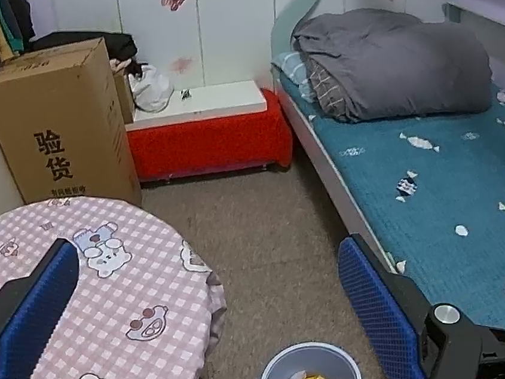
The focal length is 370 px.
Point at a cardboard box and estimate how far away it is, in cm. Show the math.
Location: (124, 94)
Endpoints: (119, 71), (132, 122)
Apparent size = sqrt((132 - 119)^2 + (122 - 71)^2) = 53 px
True size: about 24.9 cm
Distance = focal length * true size / apparent size = 370 * 24.9 / 53 = 173.8 cm
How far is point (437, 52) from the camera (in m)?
1.293
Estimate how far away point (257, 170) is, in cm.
191.1
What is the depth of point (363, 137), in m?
1.306
